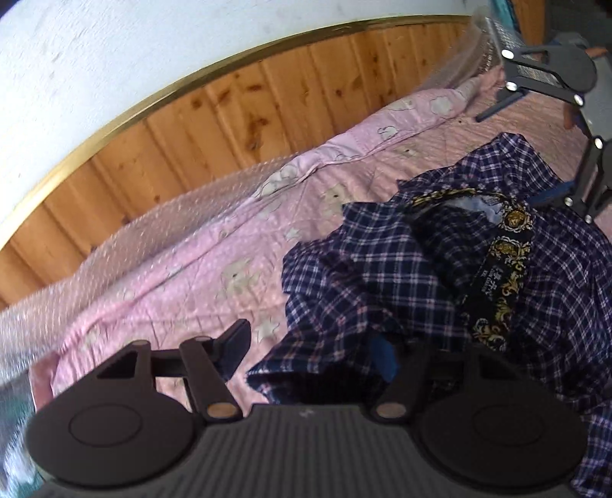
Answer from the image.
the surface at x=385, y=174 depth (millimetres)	388
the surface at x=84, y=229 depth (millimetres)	300
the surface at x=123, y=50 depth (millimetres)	227
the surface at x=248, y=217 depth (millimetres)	389
